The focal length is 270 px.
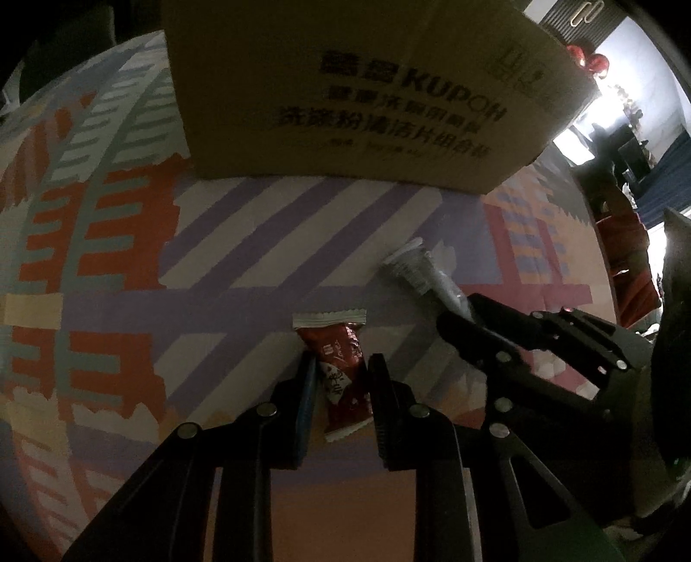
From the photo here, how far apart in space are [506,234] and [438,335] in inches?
4.93

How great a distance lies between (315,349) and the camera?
0.394ft

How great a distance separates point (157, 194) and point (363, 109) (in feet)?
0.462

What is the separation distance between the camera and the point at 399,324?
0.509 ft

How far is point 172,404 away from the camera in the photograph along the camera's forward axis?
0.372 feet

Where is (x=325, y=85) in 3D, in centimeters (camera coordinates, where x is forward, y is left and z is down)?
(9.3, 0.8, -9.4)

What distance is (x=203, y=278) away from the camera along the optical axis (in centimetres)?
13.5

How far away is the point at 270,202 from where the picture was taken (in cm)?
15.5

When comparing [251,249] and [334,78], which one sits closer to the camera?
[334,78]

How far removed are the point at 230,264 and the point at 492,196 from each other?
0.759ft

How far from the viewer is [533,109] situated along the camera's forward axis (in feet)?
0.308

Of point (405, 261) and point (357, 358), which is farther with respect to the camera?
point (405, 261)

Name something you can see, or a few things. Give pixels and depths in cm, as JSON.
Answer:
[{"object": "patterned cloth", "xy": [242, 242], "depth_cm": 14.5}, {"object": "red snack packet", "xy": [341, 368], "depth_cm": 11.8}]

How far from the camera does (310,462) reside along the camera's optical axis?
0.123 metres

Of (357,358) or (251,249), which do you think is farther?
(251,249)

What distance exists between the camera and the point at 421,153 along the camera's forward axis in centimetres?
14.7

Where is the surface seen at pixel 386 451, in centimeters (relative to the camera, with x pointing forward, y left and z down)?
(7.1, -1.3, 4.8)

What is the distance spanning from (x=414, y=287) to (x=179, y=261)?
0.139m
